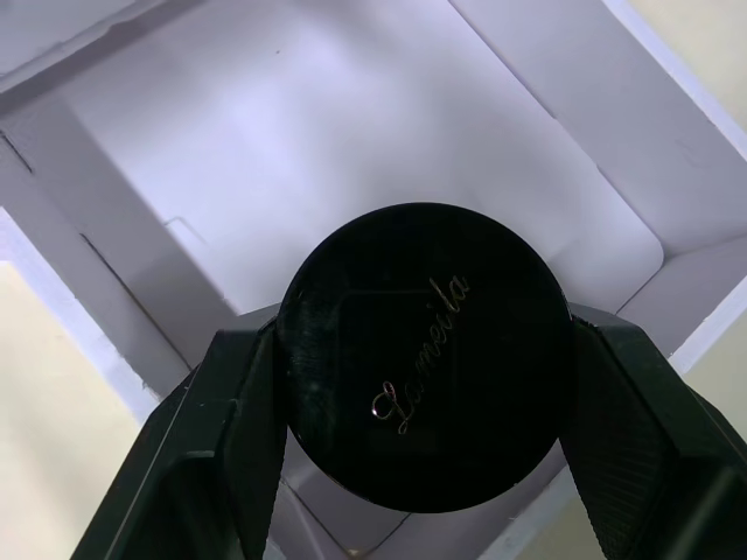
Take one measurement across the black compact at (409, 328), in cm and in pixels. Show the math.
Real size ≈ 5.1 cm
Edge pixels: (409, 204), (409, 510)
Size in pixels = 510 − 204 = 306 px
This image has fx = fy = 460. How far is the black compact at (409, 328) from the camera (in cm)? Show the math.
Distance = focal length × real size ÷ size in pixels = 460 × 5.1 ÷ 306 = 7.7 cm
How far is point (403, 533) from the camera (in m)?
0.119
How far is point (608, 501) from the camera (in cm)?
6.7
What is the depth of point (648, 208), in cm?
14.9
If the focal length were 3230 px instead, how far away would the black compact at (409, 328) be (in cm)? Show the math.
Distance = focal length × real size ÷ size in pixels = 3230 × 5.1 ÷ 306 = 53.8 cm
